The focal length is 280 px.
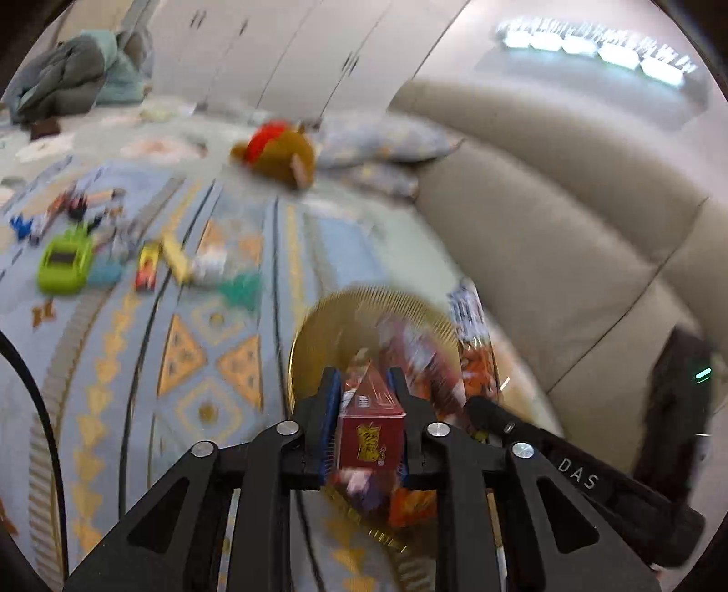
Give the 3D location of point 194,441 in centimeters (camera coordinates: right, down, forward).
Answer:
(-12.3, 10.1, 16.1)

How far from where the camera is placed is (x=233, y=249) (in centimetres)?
34.8

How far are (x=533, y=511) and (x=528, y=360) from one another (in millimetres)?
527

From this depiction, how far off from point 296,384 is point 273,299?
6.36 inches

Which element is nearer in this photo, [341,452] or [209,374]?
[341,452]

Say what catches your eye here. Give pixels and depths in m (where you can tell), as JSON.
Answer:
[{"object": "dark red pen box", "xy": [371, 436], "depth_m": 0.079}, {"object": "green toy car", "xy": [64, 264]}, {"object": "small red car", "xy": [148, 271], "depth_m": 0.234}, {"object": "beige padded headboard", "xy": [569, 204], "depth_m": 0.487}, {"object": "gold ribbed bowl", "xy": [317, 328], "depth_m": 0.233}, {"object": "brown plush toy", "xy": [277, 154], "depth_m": 0.501}]

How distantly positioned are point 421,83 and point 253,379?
1.604 meters

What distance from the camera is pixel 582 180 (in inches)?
17.88

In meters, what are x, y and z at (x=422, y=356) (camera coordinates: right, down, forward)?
(0.065, 0.056, 0.287)

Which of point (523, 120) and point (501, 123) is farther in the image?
point (501, 123)

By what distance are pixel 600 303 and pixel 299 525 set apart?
570 mm

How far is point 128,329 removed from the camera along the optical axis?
187mm

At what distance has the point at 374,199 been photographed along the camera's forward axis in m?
0.824

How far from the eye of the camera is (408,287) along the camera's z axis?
0.504 m

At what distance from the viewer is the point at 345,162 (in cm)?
76.2

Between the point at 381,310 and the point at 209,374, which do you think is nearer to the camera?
the point at 209,374

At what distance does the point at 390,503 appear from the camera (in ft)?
0.521

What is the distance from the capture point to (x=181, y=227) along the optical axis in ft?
1.054
